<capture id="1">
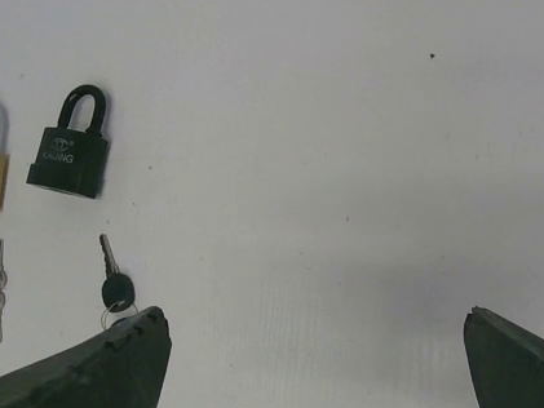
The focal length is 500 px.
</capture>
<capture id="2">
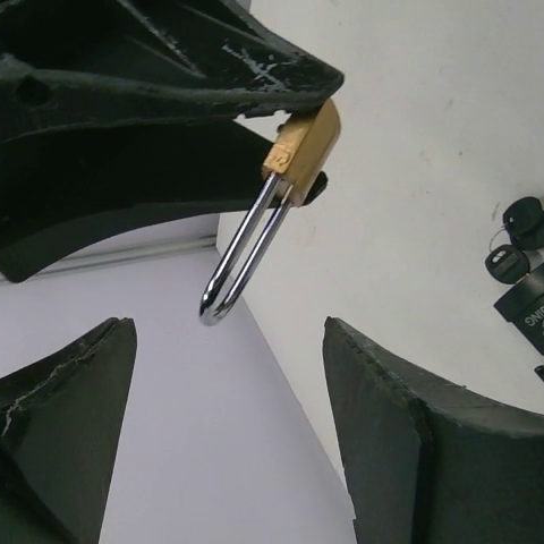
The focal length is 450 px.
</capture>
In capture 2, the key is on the right.
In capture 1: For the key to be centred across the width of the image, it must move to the right.
